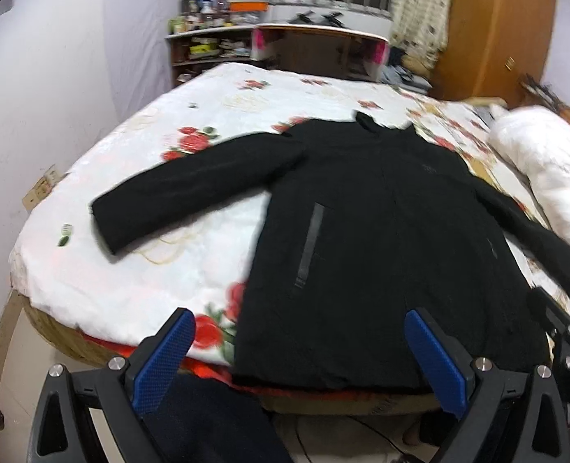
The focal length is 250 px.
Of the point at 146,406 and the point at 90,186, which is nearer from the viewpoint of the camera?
the point at 146,406

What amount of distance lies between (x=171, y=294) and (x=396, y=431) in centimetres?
65.1

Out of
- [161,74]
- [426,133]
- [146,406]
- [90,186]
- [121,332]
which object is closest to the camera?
[146,406]

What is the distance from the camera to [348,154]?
19.89 inches

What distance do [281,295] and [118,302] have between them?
0.24m

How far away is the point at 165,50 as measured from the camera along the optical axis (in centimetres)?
143.6

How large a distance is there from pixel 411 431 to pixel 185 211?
76.9cm

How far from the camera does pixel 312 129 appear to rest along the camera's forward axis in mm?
584

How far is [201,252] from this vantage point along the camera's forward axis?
383 millimetres

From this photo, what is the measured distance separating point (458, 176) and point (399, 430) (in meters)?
0.67

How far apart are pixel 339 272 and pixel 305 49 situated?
6.439 ft

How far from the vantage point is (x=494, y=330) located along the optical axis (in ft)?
0.80

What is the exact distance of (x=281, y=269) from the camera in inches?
12.84

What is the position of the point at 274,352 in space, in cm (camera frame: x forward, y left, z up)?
(24.5, 1.2, -12.7)

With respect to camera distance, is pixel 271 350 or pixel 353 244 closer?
pixel 271 350

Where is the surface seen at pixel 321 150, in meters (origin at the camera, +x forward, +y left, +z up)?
(0.510, -0.075, 0.171)

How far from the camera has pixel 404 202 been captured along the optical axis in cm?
41.9

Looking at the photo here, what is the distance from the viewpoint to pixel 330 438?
1.544 ft

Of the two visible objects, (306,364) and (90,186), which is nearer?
(306,364)

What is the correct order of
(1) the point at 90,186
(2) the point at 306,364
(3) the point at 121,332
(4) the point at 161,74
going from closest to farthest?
(2) the point at 306,364, (3) the point at 121,332, (1) the point at 90,186, (4) the point at 161,74

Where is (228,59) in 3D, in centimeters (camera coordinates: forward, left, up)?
(158.4, 44.8, 131.9)

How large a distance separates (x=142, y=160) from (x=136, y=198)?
0.20 m

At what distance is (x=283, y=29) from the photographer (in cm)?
113.8
